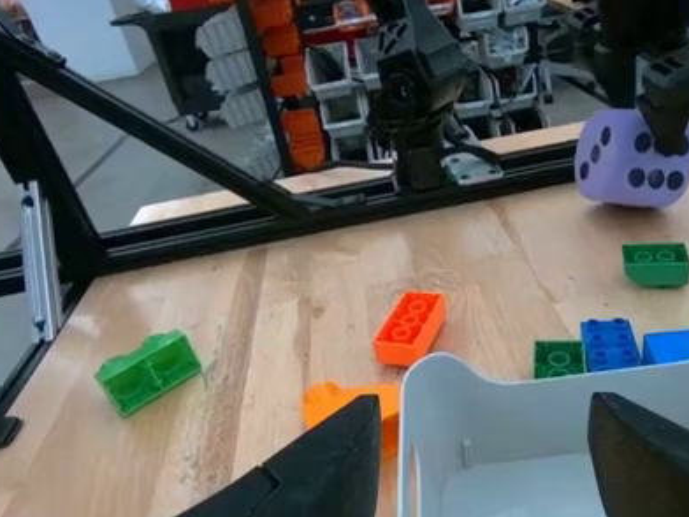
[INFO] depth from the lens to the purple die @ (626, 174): 48.6 cm
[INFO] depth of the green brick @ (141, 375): 39.7 cm
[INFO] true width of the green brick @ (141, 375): 3.6 cm
